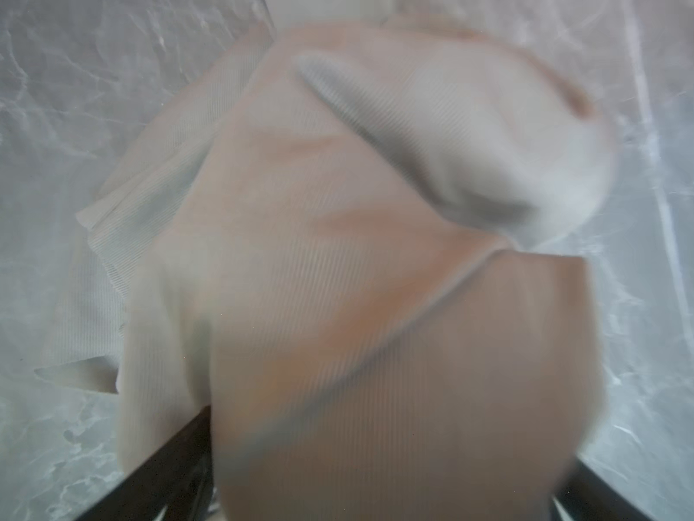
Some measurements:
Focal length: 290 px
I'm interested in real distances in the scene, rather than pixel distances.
How far is the spot at <568, 446> to the spot at <18, 63>? A rough figure will do.
Answer: 0.27 metres.
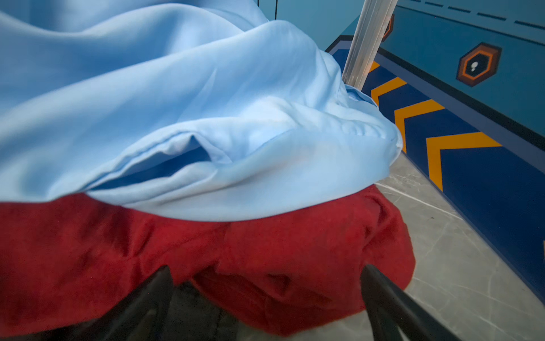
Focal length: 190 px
How far is the spot at <463, 62> to the spot at <412, 213>? A rough figure will do.
Answer: 0.22 metres.
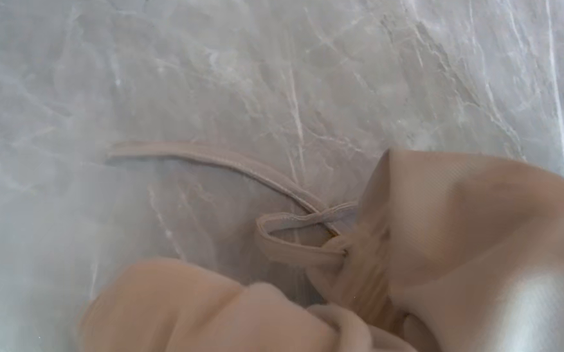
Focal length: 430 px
How far is the spot at <14, 6> to the spot at <30, 193>? A rough figure will do.
Answer: 0.09 metres.
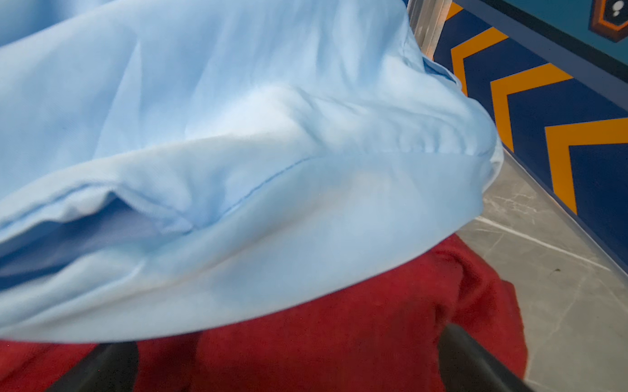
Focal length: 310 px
How far is the spot at <560, 164> to the spot at <461, 335>? A rough figure will do.
Answer: 0.31 metres.
